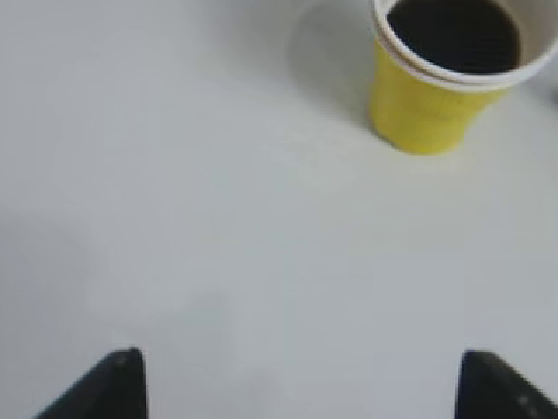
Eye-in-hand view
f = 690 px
[request] What distance is the point at column 212, row 377 from the camera at? Give it in cm.
[reply] 27.5 centimetres.
[request] i need the depth for the point at column 201, row 184
Give it in cm.
[reply] 30.6 centimetres.
[request] I want to know how far the point at column 426, row 388 is from the camera. Give it in cm.
[reply] 27.7 centimetres.
[request] The point at column 212, row 377 and the point at column 385, row 137: distance? Give it in cm.
[reply] 13.2 centimetres.
